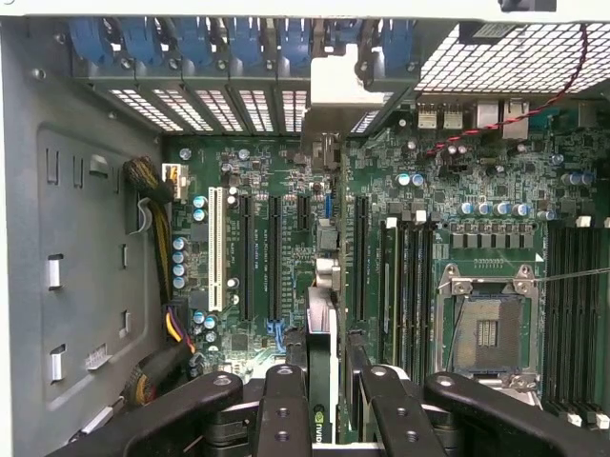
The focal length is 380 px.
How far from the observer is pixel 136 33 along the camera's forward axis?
14.3 cm

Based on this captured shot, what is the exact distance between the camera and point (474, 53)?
0.177m

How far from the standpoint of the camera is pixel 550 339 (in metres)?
0.271

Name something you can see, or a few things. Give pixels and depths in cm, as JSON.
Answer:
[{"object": "motherboard", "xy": [477, 238], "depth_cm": 26.8}, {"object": "gpu", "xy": [321, 327], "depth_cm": 13.9}, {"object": "blue latches", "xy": [248, 44], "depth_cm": 14.7}]

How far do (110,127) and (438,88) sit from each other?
0.188 meters

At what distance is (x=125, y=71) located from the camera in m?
0.157

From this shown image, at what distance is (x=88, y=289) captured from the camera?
6.87 inches

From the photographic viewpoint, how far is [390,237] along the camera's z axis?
0.253 metres

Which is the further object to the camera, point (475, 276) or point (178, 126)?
point (475, 276)

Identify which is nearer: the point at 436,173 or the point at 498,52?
the point at 498,52

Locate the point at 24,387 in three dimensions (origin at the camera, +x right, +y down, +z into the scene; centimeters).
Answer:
(-10.0, 5.5, 13.3)

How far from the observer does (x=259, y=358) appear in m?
0.270

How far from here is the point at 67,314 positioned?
15.8 centimetres

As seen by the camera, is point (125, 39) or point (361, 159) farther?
point (361, 159)

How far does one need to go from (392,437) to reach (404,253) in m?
0.202

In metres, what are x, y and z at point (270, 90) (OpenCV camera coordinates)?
(-0.016, -0.066, 0.174)

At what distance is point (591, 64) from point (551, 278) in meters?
0.134
